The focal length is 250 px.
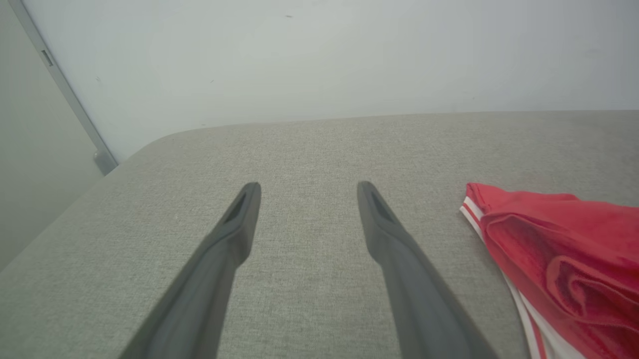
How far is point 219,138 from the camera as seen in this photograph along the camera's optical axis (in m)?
0.422

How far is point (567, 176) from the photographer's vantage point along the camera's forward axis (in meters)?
0.249

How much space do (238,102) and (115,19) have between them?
1.064 ft

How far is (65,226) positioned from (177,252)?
187 mm

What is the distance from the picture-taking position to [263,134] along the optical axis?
1.378ft

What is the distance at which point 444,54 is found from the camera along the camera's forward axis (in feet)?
1.706

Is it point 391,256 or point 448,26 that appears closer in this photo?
point 391,256

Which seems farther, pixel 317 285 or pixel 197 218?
pixel 197 218

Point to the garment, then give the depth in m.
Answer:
[559, 249], 0.147 m

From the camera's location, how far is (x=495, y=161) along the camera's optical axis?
0.924 feet

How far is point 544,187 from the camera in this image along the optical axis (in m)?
0.239

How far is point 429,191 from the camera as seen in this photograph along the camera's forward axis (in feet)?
0.824

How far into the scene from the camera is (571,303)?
0.133 meters

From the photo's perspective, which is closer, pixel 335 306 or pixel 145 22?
pixel 335 306

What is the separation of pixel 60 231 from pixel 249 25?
48.5cm

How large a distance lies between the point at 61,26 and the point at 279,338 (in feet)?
2.789

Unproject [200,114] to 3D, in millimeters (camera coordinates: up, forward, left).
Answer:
(155, 658, 322)

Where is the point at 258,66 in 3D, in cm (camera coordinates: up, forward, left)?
(24.5, 56.8, 14.2)
